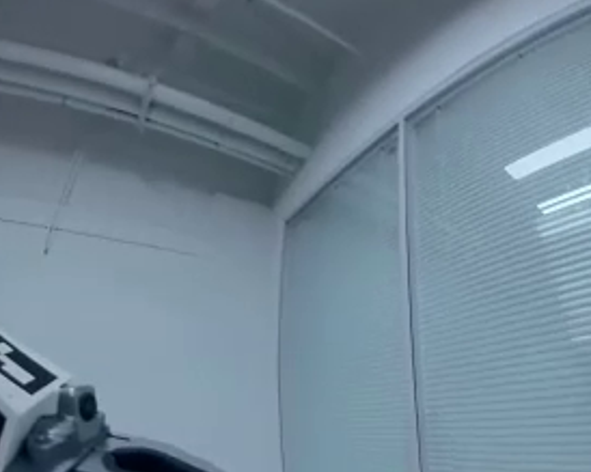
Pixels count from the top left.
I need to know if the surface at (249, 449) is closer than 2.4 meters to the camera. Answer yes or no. Yes
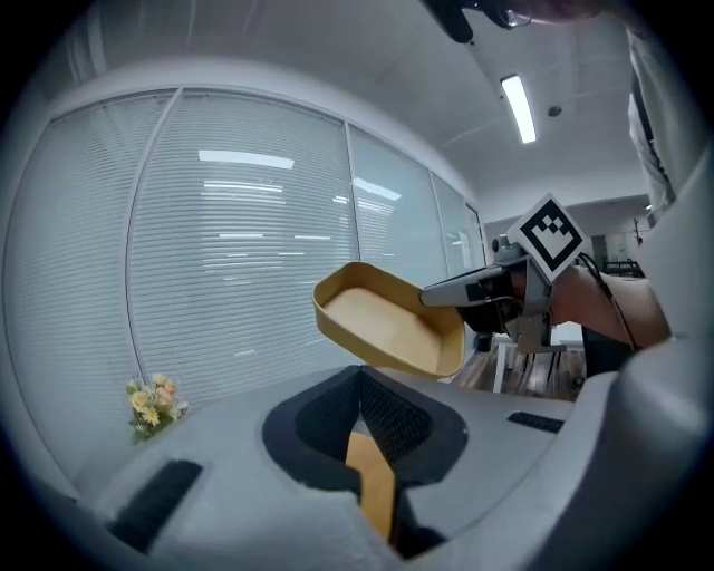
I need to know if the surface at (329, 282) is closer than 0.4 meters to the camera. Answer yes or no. Yes
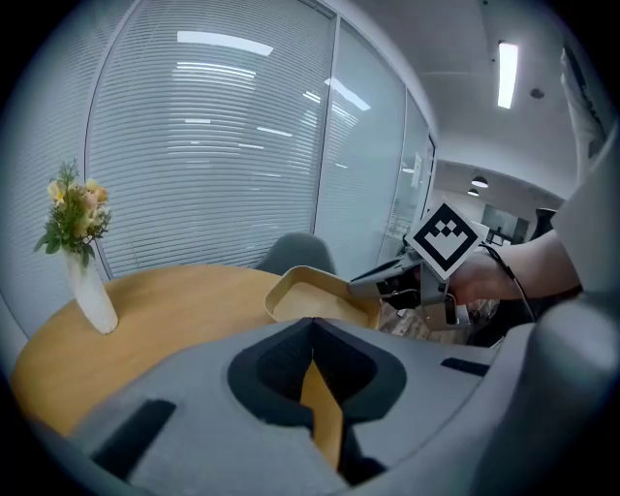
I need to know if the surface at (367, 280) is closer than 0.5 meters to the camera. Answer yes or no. Yes
